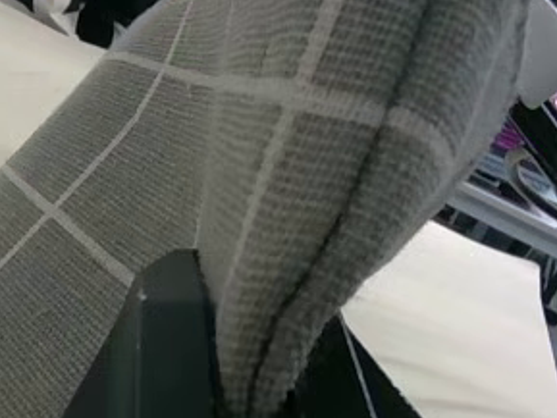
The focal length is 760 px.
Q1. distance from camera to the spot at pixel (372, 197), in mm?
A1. 68 millimeters

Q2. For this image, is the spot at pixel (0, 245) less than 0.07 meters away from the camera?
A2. No

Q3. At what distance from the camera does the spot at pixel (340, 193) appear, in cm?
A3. 6.8 centimeters

